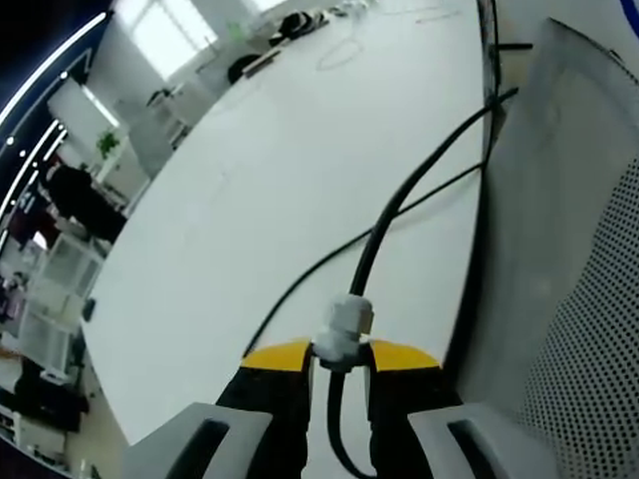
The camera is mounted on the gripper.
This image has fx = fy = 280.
Checking: how far is the gland @ (342,326) from my camera right now?
Answer: 11.2 cm
What depth does the camera see point (333,281) at?
Answer: 36.9 cm
Camera-to-point (402,81) range?
Answer: 54.3 cm
Distance of point (246,323) from the lens?
Answer: 40.2 cm
How far is the gland @ (342,326) from point (145,310)?
Answer: 62.9 cm
How far back from the lens is point (450,24)?
Answer: 61.2 cm
Need to know the nearer one: point (238,319) or point (145,310).
Answer: point (238,319)
